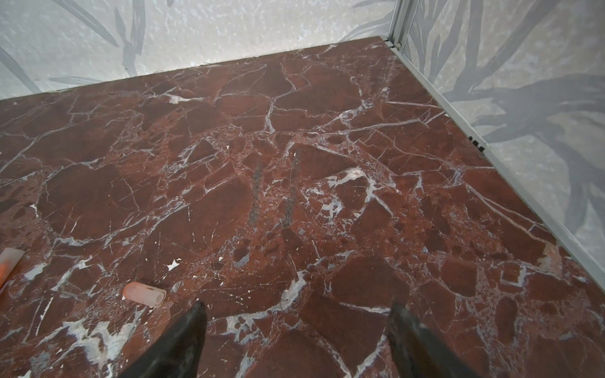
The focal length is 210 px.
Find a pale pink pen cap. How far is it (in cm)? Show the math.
Location: (141, 293)
Edges: (124, 288), (163, 300)
Span in the image = sqrt((163 - 124)^2 + (300 - 288)^2) = 41 px
Physical span: about 3.9 cm
Depth = focal length * physical span / span in the image = 210 * 3.9 / 41 = 20.0 cm
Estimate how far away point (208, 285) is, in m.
0.219
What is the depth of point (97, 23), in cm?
39.9
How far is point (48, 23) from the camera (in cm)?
38.6
